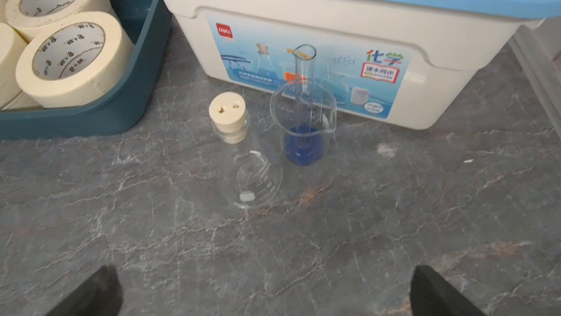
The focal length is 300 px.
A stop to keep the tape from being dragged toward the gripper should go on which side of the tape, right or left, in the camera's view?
right
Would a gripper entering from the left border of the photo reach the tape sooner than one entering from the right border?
yes
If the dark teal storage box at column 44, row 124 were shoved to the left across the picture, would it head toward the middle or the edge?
the edge
